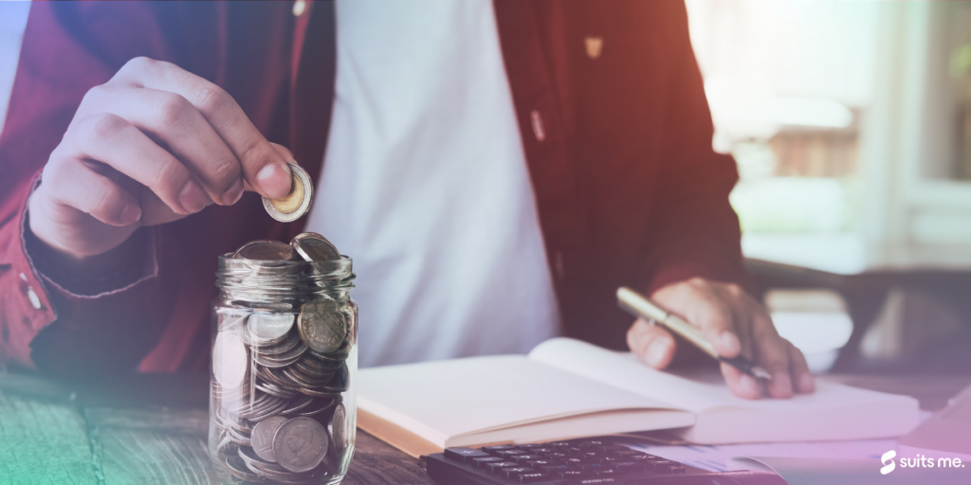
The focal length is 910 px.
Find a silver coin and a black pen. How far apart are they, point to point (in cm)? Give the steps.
Silver coin: pixel (265, 251), depth ≈ 40.4 cm
Black pen: pixel (681, 329), depth ≈ 60.1 cm
Offset across the image ≈ 23.4 cm
Depth offset = 60.1 - 40.4 = 19.7 cm
Distance = √(offset across the image² + depth offset²) = √(23.4² + 19.7²) = 30.6 cm
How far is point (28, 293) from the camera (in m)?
0.563
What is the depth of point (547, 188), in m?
0.828
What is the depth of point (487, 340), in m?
0.833
